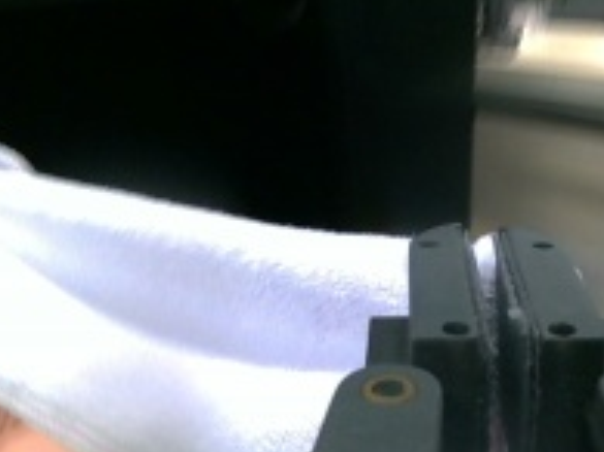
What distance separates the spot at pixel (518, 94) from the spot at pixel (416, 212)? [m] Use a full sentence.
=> A string stretched from the spot at pixel (518, 94) to the spot at pixel (416, 212) would measure 0.368 m.
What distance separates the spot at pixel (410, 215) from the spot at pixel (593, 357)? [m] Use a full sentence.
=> A string stretched from the spot at pixel (410, 215) to the spot at pixel (593, 357) would measure 1.557 m.
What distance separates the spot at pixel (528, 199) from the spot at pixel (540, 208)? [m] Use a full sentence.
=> A string stretched from the spot at pixel (528, 199) to the spot at pixel (540, 208) would measure 0.042 m.
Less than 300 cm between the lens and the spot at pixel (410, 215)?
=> yes
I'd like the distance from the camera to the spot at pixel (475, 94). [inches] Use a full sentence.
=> In this image, the depth of the spot at pixel (475, 94) is roughly 61.9 in.
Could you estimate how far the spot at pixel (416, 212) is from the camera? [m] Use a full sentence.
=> The range from the camera to the spot at pixel (416, 212) is 1.609 m.
